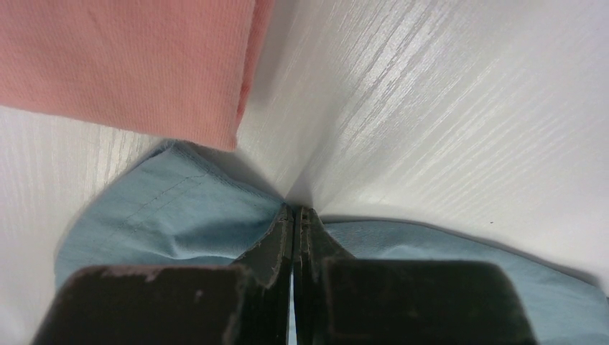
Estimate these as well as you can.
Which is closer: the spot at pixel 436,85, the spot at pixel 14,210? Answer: spot at pixel 436,85
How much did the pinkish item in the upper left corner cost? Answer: Can't tell from the photo.
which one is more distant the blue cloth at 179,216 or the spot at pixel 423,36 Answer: blue cloth at 179,216
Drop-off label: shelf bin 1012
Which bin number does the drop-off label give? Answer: Bin 1012
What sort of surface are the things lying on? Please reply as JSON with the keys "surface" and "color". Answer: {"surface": "flat, smooth surface", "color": "whitish"}
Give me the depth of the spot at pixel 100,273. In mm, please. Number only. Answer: 32
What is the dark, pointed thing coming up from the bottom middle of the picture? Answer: It looks like the pair of black gripper fingers belonging to the robot or hand-held tool.
